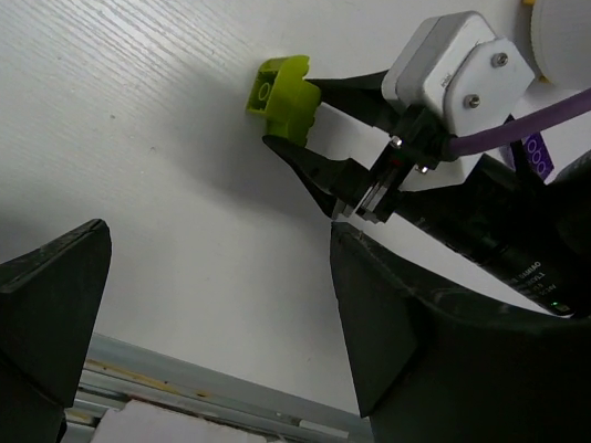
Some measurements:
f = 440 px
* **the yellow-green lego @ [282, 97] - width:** 5.0 centimeters.
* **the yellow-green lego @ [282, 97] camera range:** 29.6 centimeters.
